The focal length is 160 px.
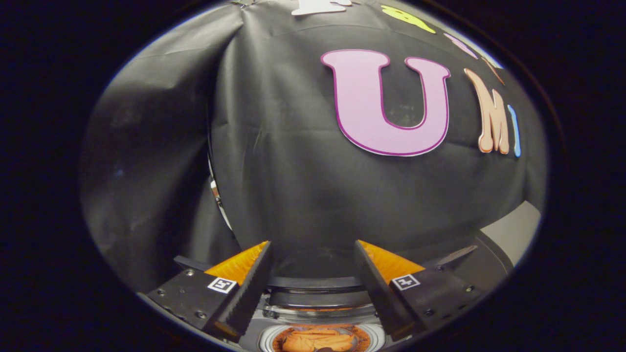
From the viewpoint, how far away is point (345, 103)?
0.299 metres

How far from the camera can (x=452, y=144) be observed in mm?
279

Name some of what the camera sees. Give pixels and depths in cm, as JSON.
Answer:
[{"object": "black cloth wall", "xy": [293, 171], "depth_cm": 35.2}]

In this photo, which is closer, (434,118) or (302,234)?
(434,118)

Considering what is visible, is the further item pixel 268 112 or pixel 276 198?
pixel 276 198

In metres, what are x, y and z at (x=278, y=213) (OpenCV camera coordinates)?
(-0.095, 0.087, 0.372)

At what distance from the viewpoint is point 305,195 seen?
0.366 m

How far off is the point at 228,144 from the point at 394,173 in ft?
1.187

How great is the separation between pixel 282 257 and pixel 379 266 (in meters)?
0.362

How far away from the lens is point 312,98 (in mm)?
304

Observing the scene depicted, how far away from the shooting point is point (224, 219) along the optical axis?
1.074 ft

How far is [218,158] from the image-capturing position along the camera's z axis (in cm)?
28.3

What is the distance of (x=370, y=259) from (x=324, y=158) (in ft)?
0.885

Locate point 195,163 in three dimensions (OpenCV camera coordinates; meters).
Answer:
(-0.251, -0.044, 0.258)

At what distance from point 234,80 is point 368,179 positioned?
389 mm

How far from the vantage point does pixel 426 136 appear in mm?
286

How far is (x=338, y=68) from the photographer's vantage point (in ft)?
0.867

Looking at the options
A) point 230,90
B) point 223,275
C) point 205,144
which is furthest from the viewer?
point 205,144
